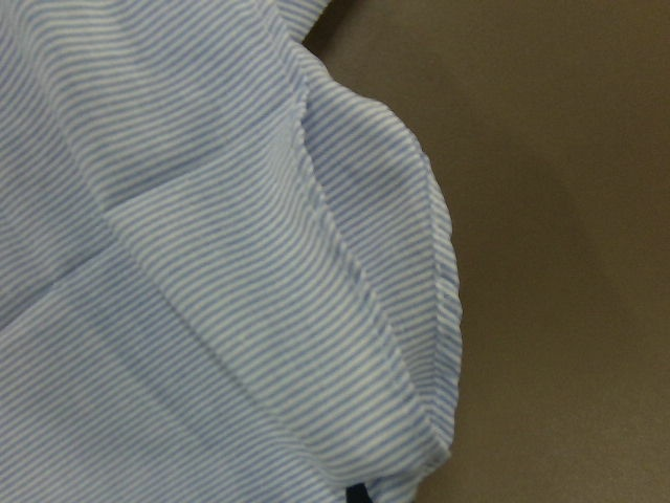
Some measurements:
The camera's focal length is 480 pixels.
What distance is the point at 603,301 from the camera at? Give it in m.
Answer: 0.177 m, roughly.
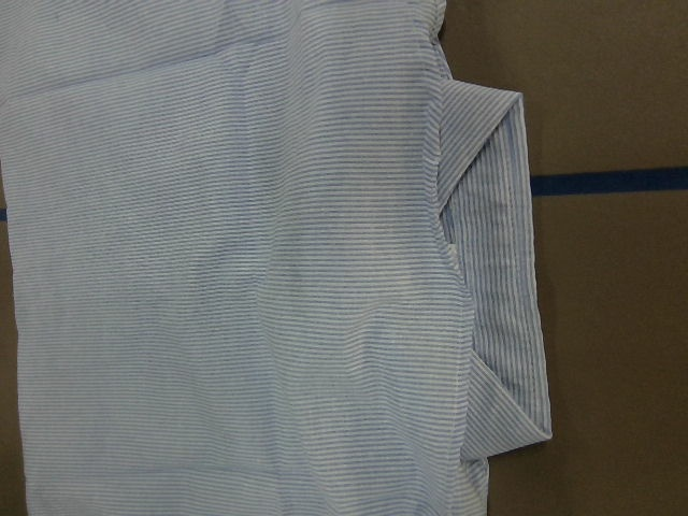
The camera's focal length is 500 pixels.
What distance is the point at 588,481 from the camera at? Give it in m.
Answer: 0.241 m, roughly.
